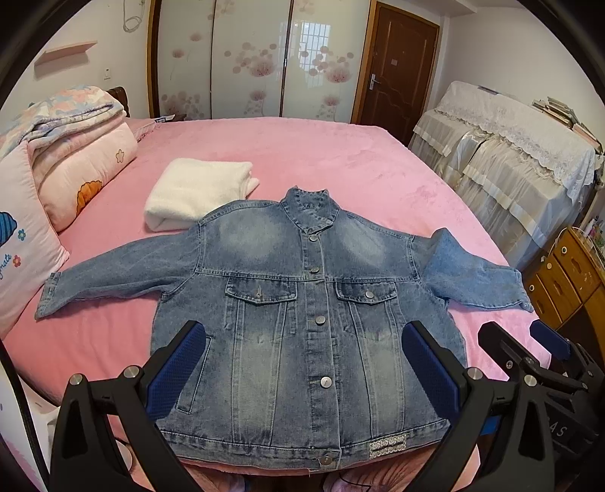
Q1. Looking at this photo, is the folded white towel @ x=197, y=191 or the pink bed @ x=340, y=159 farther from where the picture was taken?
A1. The pink bed

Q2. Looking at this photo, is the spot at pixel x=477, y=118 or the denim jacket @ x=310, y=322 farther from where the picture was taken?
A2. The spot at pixel x=477, y=118

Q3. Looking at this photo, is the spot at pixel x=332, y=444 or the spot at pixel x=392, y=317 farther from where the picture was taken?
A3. The spot at pixel x=392, y=317

